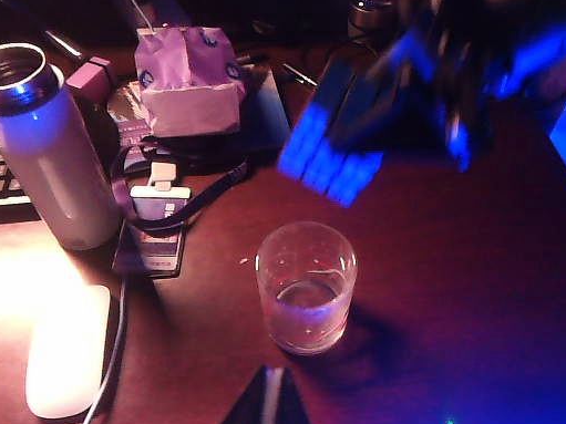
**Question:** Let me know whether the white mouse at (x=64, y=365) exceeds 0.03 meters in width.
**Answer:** Yep.

